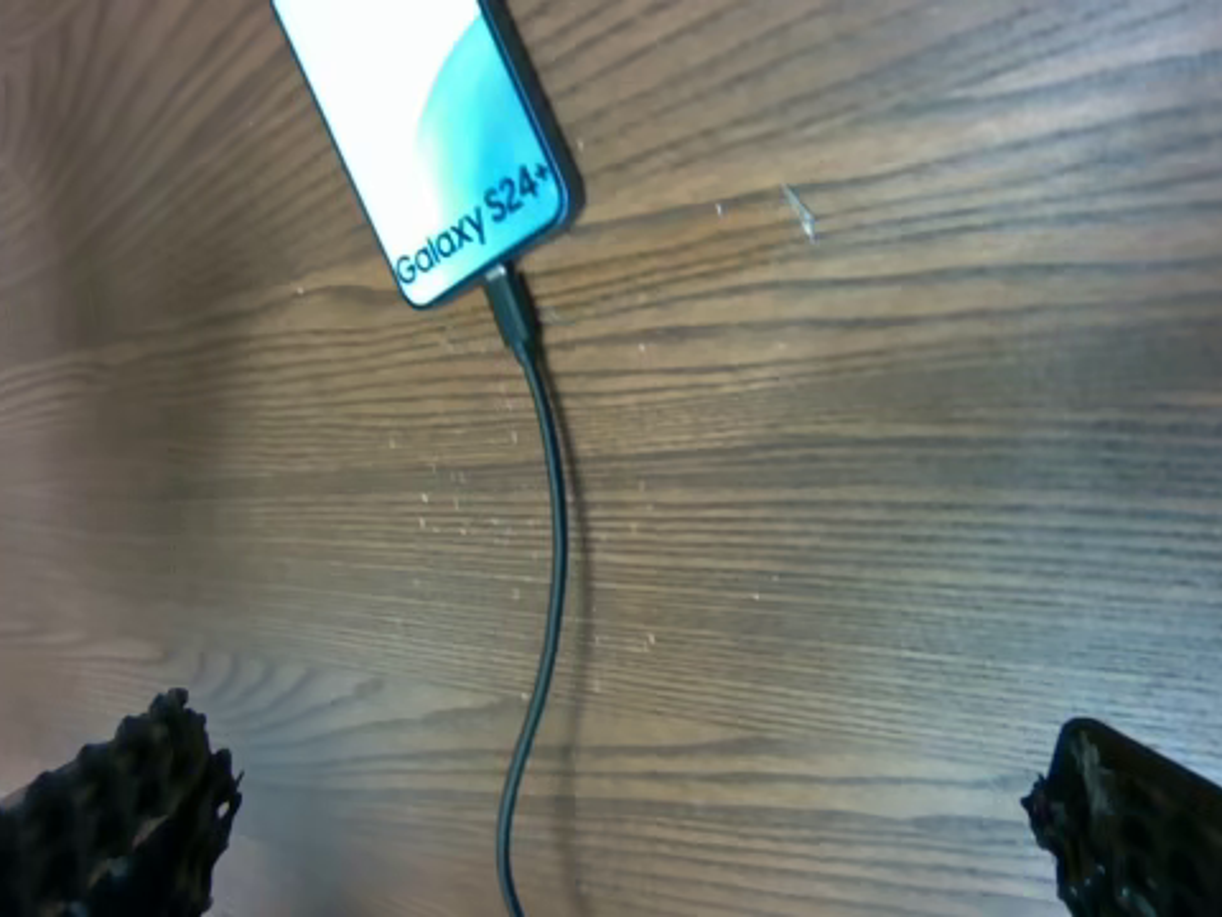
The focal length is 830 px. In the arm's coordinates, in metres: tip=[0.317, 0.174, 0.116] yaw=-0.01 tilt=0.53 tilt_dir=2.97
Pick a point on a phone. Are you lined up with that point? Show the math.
Phone: at (416, 67)
Spot straight below the gripper: (915, 447)
Gap right in the picture ≈ -0.147 m
Gap up in the picture ≈ 0.089 m
Picture right, in the arm's axes = (cos(yaw), sin(yaw)) = (cos(-0.01), sin(-0.01)) = (1.000, -0.010)
Picture up, in the arm's axes = (-sin(yaw), cos(yaw)) = (0.010, 1.000)
Move = gap right × picture right + gap up × picture up = -0.147 × (1.000, -0.010) + 0.089 × (0.010, 1.000) = (-0.146, 0.090) m
Goal = tip + move = (0.317, 0.174) + (-0.146, 0.090) = (0.171, 0.264) m
Length of the move = √((-0.146)² + 0.090²) = 0.172 m
Lined up (within 0.02 m)? 0.172 ≥ 0.02, so no
